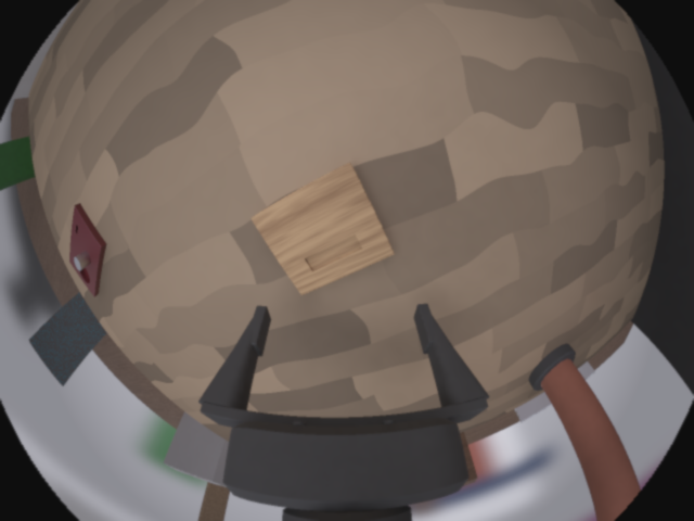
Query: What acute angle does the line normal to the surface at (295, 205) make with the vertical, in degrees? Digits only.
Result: 0
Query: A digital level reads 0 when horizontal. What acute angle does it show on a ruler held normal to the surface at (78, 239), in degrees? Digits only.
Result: 90
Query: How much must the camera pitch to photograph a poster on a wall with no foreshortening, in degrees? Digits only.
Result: 65
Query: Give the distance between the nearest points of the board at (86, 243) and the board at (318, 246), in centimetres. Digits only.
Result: 19
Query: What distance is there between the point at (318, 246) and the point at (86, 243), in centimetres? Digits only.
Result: 28
